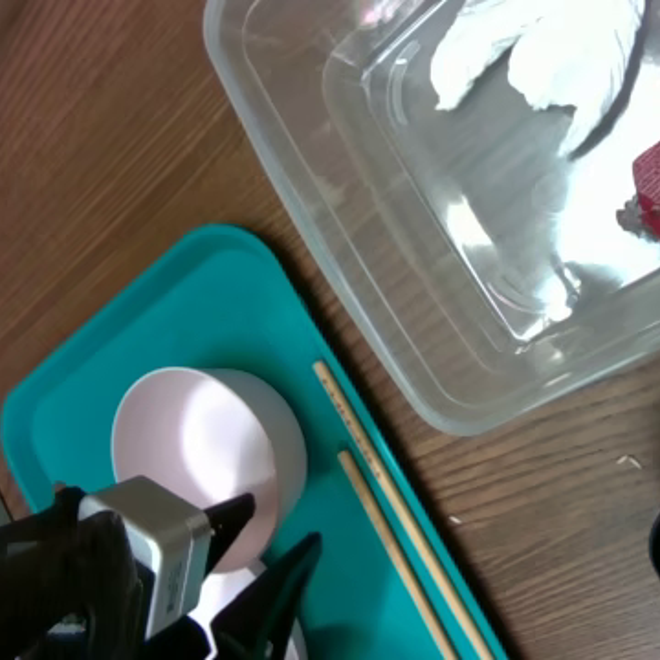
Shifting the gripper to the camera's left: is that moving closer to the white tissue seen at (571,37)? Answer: no
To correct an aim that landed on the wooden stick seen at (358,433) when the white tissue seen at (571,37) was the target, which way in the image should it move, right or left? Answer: right
